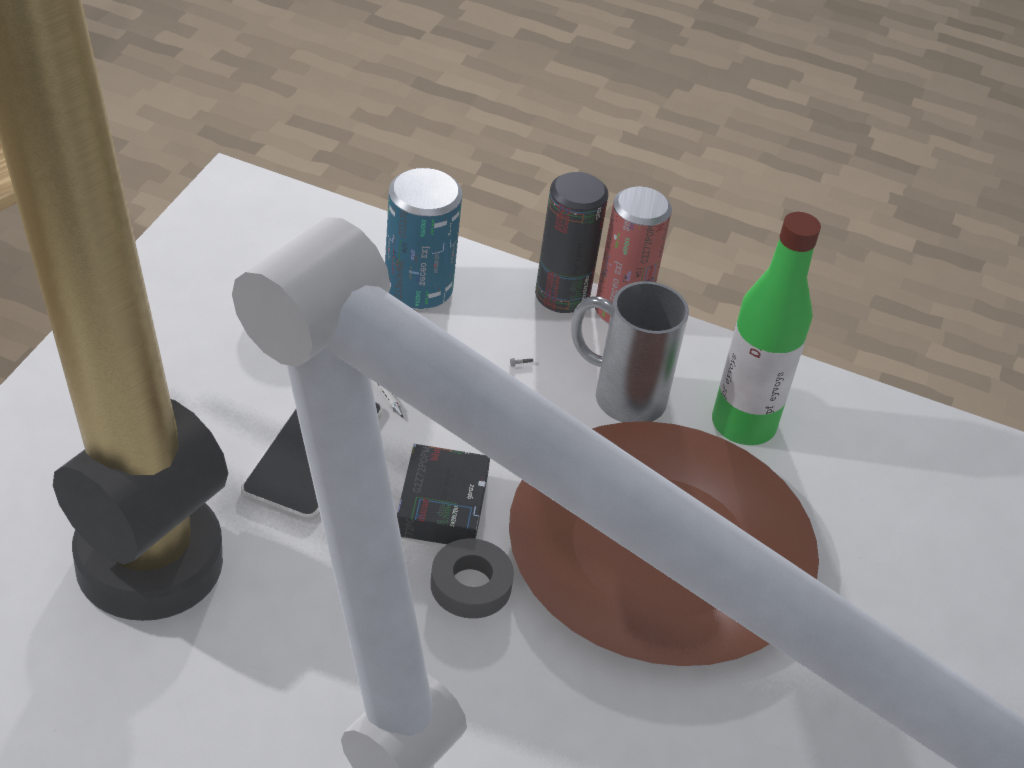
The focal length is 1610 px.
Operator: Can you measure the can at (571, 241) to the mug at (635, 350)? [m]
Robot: 0.14 metres
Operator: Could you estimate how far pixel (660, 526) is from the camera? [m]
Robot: 0.79 metres
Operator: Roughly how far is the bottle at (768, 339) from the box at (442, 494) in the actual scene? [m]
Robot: 0.30 metres
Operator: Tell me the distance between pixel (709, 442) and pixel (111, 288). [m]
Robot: 0.57 metres
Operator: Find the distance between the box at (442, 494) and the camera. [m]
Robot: 1.33 metres
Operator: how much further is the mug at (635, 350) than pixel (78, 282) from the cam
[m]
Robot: 0.33 metres
